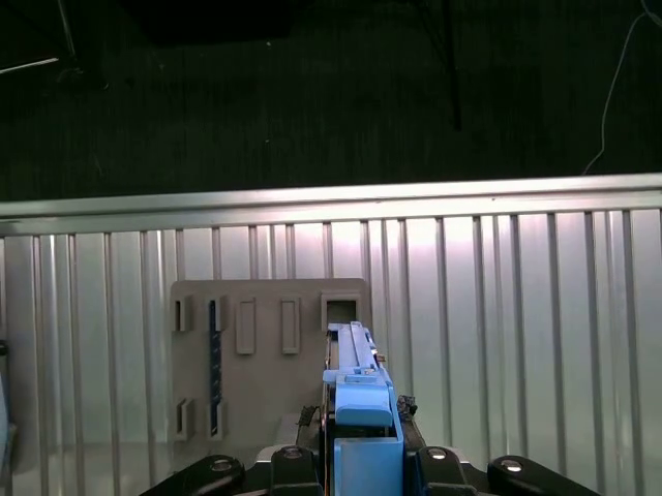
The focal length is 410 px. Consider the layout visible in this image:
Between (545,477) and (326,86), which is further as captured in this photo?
(326,86)

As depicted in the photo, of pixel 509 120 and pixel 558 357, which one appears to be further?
pixel 509 120

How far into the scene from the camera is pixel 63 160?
50.30 inches

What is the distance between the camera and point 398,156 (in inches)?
48.75

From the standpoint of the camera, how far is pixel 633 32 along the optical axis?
1241 millimetres

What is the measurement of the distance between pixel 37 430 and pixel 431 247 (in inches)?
18.41

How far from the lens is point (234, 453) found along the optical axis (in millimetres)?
424

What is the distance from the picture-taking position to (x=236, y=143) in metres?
1.255

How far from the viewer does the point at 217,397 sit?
16.34 inches

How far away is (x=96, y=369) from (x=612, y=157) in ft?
4.661

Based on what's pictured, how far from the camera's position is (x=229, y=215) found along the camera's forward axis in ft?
1.430

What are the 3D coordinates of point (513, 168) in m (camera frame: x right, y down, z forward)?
(0.552, -0.253, 1.231)

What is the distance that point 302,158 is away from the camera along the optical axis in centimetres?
124.6

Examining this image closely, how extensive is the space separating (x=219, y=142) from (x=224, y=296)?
37.34 inches

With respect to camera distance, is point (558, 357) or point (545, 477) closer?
point (545, 477)

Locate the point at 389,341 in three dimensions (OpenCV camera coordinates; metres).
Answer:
(0.062, 0.094, 0.433)

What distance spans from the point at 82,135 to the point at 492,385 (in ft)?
4.510

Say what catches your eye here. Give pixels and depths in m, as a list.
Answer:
- fixture plate (270,352): 0.424 m
